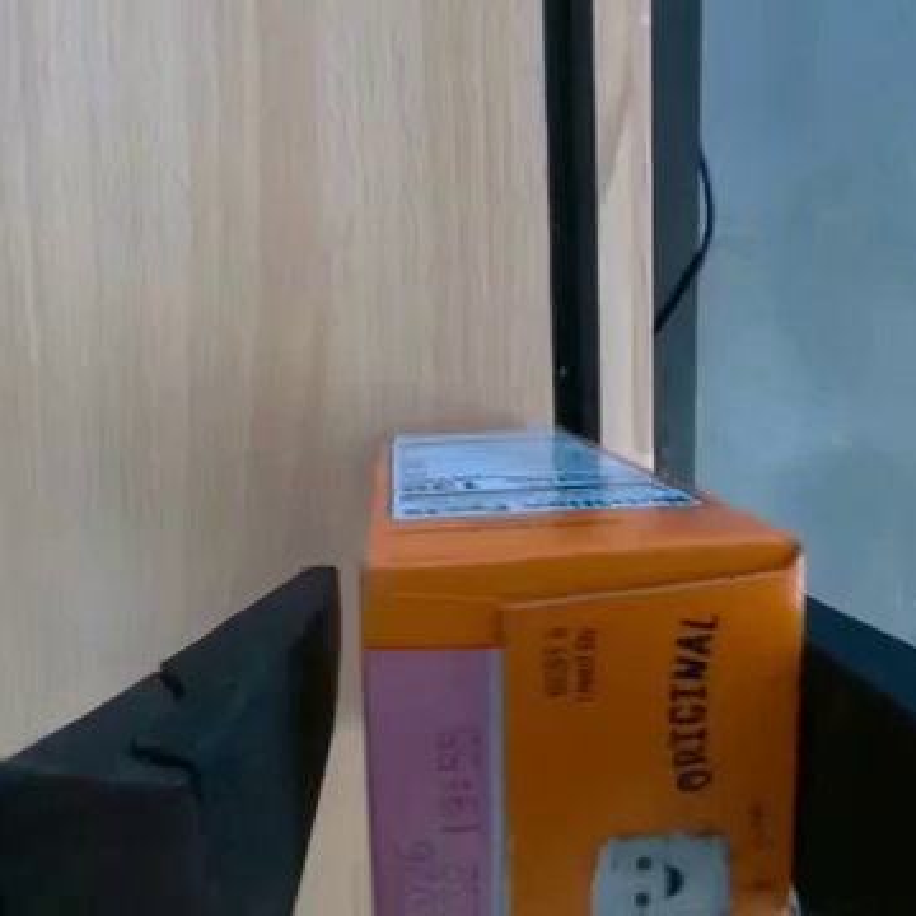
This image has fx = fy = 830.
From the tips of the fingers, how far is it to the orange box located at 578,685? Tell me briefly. About 1.4 in.
